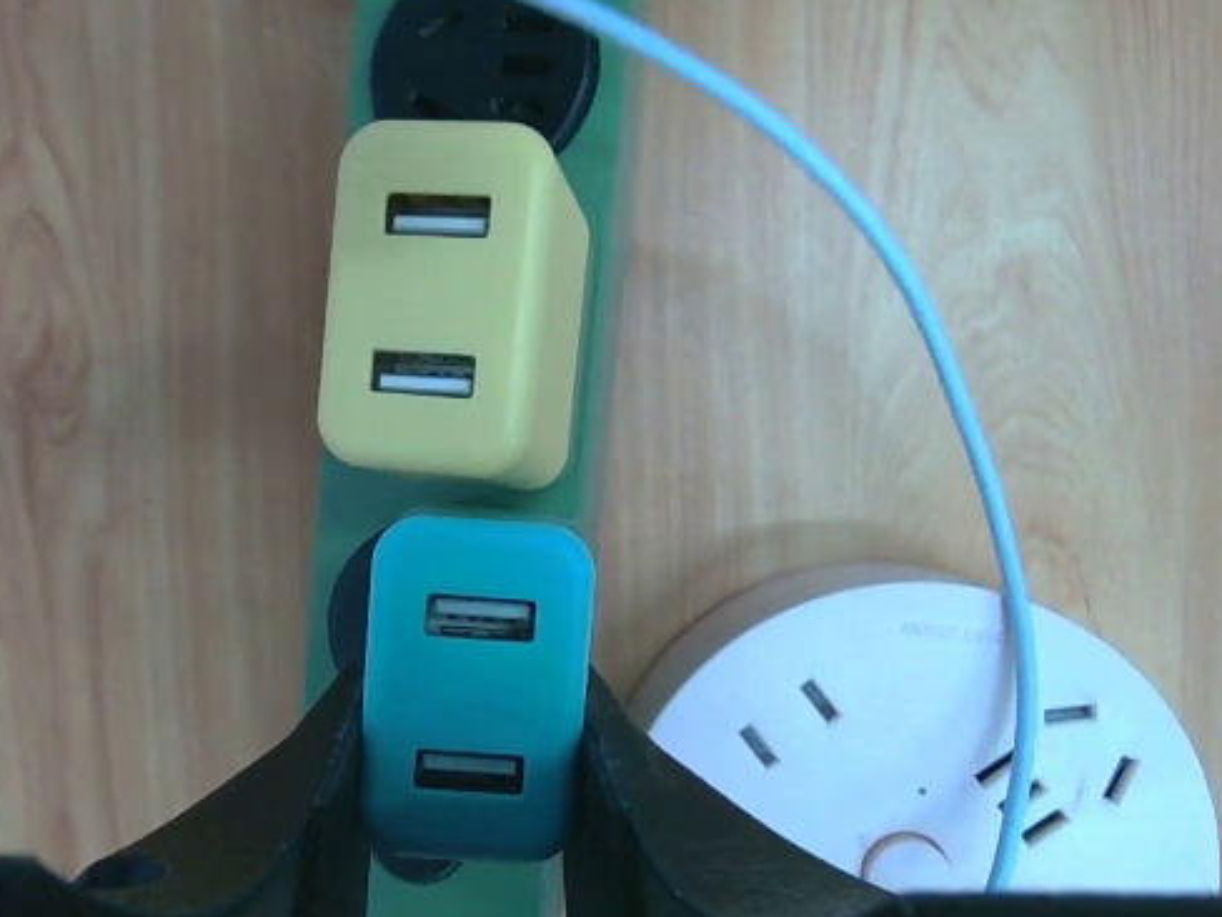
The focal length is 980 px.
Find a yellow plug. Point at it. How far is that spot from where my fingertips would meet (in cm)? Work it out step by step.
Where the fingertips would meet: at (472, 701), depth ≈ 14.9 cm
Yellow plug: at (459, 246), depth ≈ 11.0 cm
Ahead = object depth − fingertip depth = 11.0 − 14.9 = -3.9 cm
Right of the fingertips ≈ -0.1 cm
Down from the fingertips ≈ -5.6 cm
Distance = √(ahead² + right² + down²) = √((-3.9)² + (-0.1)² + (-5.6)²) = 6.8 cm
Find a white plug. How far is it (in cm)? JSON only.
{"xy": [840, 697], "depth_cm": 16.1}
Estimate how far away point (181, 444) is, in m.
0.20
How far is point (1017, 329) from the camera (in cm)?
18.0
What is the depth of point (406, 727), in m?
0.11
